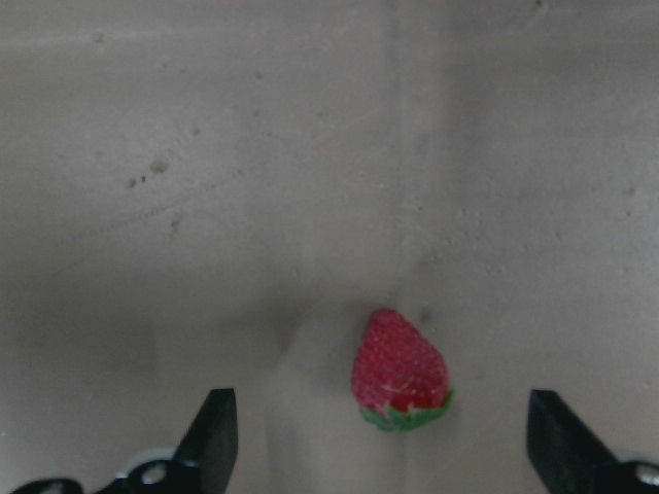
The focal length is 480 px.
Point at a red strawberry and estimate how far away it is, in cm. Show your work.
Position in the image: (402, 391)
Edges: (372, 313), (418, 425)
Apparent size = sqrt((418 - 372)**2 + (425 - 313)**2) = 121 px
Actual size ~ 4.1 cm
Distance = focal length * actual size / apparent size = 480 * 4.1 / 121 = 16.3 cm
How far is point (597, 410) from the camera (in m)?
0.193
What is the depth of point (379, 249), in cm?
16.7
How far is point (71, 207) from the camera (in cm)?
15.4
